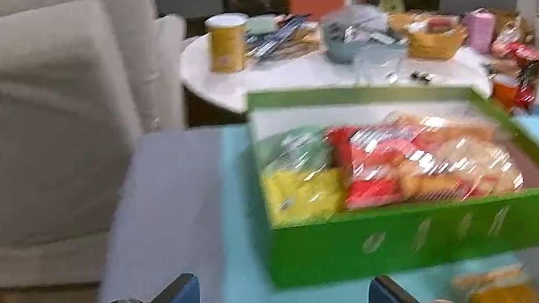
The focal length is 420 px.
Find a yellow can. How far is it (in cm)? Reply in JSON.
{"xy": [226, 27], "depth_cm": 84.8}
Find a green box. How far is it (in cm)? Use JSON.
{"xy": [367, 243], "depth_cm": 29.6}
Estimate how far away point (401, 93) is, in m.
0.460
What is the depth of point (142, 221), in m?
0.375
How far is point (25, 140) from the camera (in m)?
0.458
